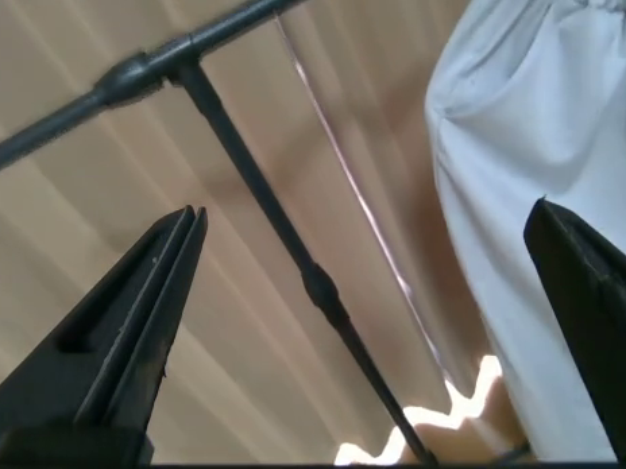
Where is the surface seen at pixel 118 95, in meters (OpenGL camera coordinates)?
(-0.141, 0.101, -0.324)

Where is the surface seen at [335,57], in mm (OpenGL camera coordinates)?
(31, 250, -620)

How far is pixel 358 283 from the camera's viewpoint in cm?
83.4

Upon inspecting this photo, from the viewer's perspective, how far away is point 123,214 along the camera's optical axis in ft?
2.14

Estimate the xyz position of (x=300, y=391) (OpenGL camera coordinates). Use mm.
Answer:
(-27, -329, -919)

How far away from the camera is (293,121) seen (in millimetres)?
654

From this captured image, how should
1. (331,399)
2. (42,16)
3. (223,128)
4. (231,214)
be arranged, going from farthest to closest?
(331,399) > (231,214) > (42,16) > (223,128)

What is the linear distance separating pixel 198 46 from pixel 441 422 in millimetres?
1120

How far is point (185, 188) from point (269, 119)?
158 millimetres

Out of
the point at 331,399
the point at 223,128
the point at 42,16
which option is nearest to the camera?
the point at 223,128

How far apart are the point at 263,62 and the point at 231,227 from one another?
25.2 centimetres

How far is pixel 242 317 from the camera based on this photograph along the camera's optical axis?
79.1 cm

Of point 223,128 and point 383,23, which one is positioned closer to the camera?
point 223,128

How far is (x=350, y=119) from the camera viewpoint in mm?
667

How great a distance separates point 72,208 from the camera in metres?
0.63

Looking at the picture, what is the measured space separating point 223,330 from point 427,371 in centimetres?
50.3

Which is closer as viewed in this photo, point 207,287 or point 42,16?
point 42,16

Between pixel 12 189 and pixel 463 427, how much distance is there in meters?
1.11

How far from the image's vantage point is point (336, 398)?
0.95 meters

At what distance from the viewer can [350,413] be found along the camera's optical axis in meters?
0.99

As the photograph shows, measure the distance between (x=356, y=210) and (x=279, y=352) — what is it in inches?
12.47

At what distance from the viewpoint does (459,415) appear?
114.8 centimetres
